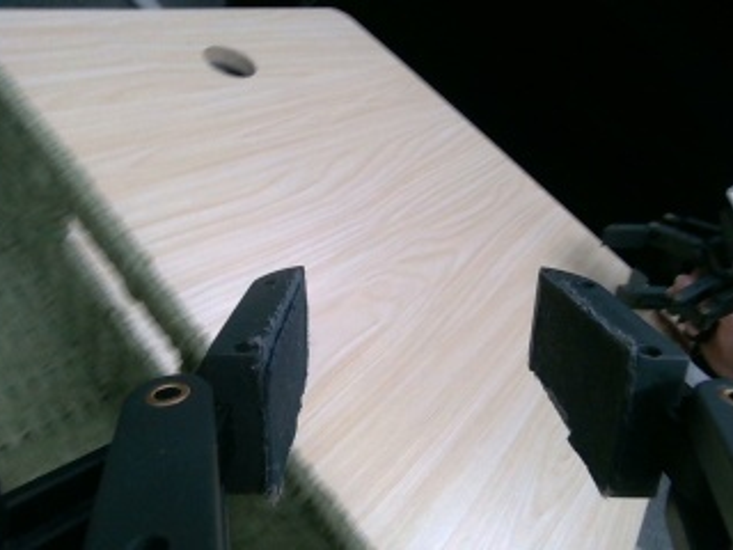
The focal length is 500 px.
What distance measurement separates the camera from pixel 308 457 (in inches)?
10.77

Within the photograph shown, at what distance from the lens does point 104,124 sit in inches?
14.08

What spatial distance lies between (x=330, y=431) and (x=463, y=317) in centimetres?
15.9

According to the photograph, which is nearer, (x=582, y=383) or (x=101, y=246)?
(x=582, y=383)

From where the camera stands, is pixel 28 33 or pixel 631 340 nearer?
pixel 631 340

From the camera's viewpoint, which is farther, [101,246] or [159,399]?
[101,246]

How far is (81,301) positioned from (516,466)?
0.906 feet

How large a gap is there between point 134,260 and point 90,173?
203 millimetres

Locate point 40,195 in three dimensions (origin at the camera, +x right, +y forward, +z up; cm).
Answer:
(-13.1, 20.2, 3.2)

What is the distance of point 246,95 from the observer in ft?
1.502

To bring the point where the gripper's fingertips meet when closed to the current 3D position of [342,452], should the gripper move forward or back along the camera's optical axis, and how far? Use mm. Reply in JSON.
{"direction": "forward", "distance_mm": 171}

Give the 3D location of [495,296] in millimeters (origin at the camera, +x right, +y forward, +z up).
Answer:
(113, 432, -19)

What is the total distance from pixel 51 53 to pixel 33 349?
0.846ft

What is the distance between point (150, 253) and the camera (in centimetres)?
31.0

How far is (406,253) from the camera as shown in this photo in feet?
1.371

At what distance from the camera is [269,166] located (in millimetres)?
409

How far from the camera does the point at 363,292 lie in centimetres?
36.9

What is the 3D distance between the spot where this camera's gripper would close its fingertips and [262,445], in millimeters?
52

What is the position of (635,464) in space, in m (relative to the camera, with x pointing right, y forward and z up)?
(0.039, 0.071, -0.028)

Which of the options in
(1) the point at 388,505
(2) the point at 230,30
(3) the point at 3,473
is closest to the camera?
(3) the point at 3,473

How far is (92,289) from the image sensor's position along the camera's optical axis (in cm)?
20.5

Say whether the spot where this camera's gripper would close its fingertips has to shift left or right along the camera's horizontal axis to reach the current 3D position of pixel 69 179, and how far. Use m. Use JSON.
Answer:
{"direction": "left", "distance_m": 0.115}

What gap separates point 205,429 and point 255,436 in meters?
0.014

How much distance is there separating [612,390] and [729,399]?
1.4 cm

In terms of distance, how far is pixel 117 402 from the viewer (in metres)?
0.239

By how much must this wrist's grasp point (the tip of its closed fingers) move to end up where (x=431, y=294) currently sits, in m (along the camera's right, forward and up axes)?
(0.040, 0.286, -0.008)

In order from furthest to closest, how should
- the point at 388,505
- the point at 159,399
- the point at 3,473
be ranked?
1. the point at 388,505
2. the point at 3,473
3. the point at 159,399
